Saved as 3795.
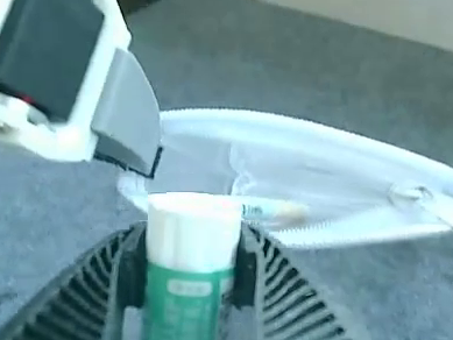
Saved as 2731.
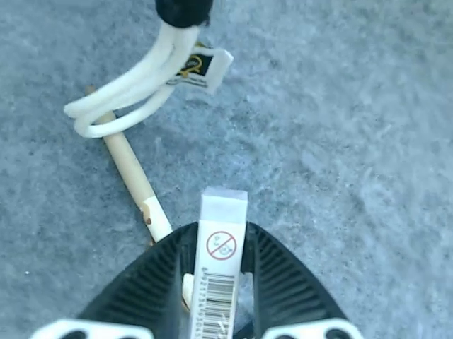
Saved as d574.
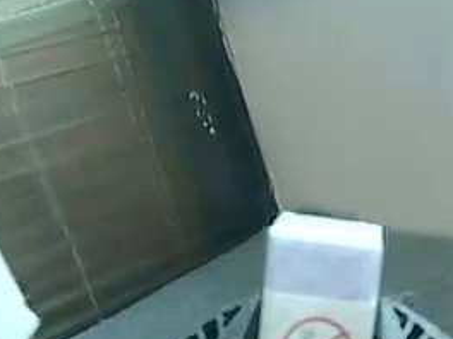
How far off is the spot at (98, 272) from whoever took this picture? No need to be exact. Depth: 69cm.
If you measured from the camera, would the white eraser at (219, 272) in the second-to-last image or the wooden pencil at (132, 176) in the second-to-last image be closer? I'd say the white eraser.
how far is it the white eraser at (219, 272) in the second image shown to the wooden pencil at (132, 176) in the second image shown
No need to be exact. Close to 8cm.
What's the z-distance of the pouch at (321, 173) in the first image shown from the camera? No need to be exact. 18cm or so.
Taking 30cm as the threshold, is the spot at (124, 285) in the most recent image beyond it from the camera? Yes
